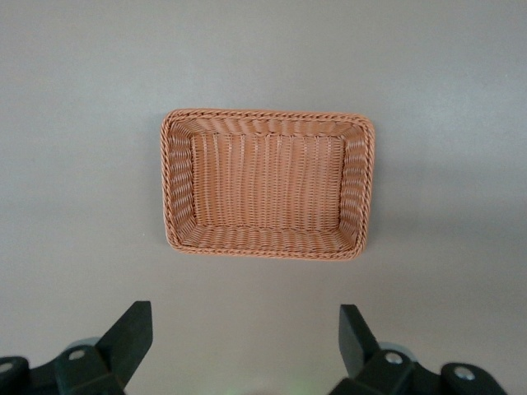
In the approach direction, what's the distance between the fingertips and the brown basket seen at x=260, y=183 in inches? Digits only.
17.0
How much higher or lower than the tool line is the brown basket seen at x=260, y=183, as seen by the wrist camera in inches? Digits only. Positive means up.
2.3
